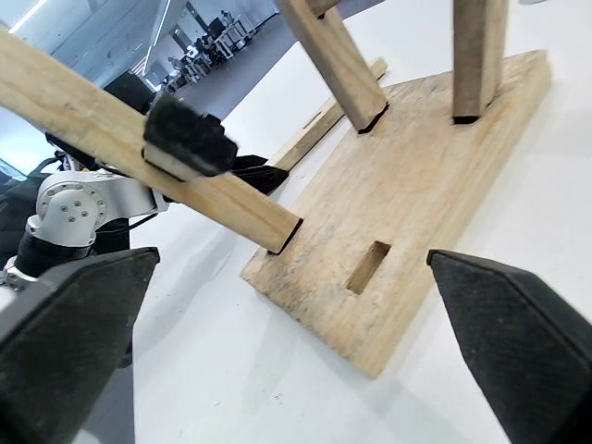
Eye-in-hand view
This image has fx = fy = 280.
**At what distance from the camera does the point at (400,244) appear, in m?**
0.159 m.

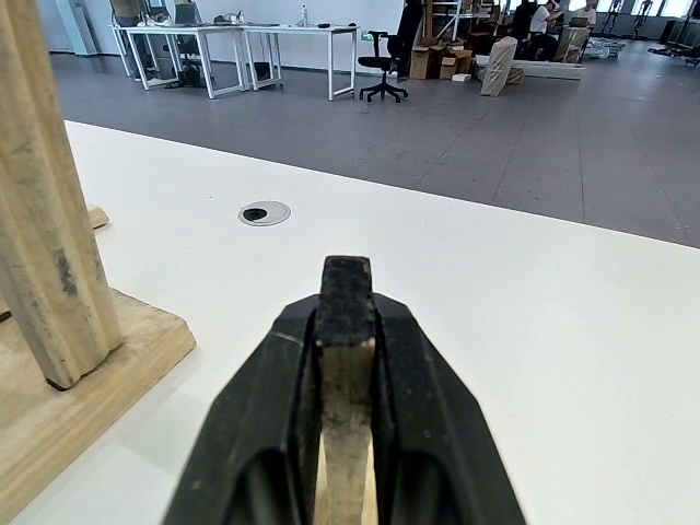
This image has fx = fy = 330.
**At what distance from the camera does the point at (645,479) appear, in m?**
0.161 m.

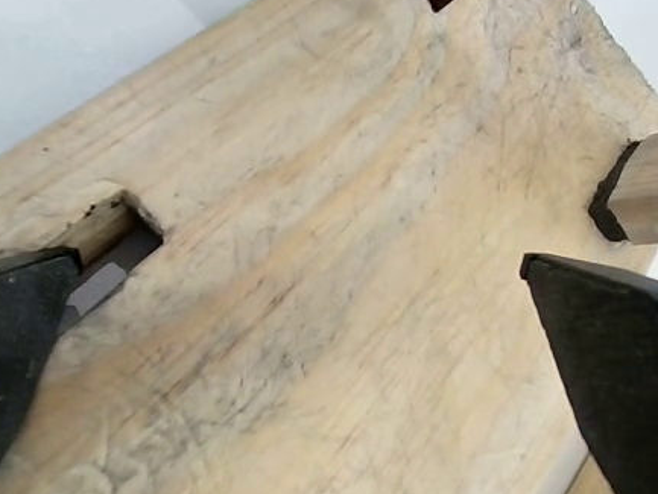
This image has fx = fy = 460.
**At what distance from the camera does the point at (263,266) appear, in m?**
0.103 m.

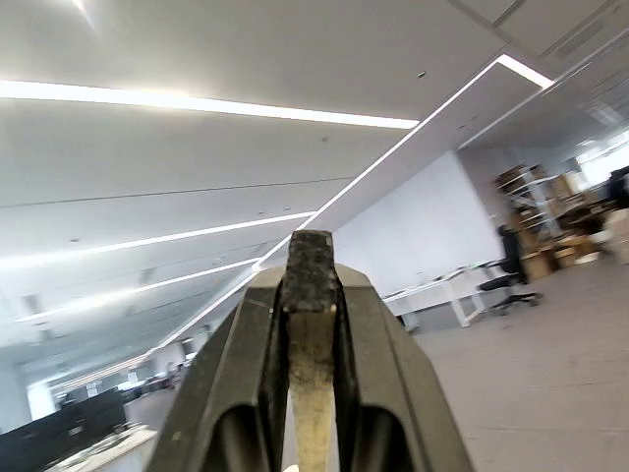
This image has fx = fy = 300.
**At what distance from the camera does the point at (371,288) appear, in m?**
0.075 m.

